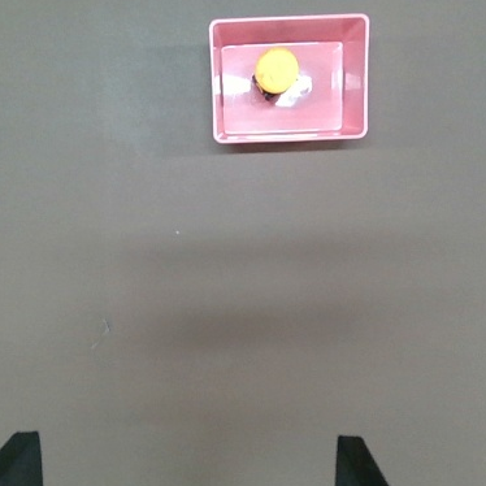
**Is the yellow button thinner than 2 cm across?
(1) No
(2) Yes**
(1)

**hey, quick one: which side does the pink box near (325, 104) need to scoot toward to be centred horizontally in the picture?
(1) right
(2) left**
(2)

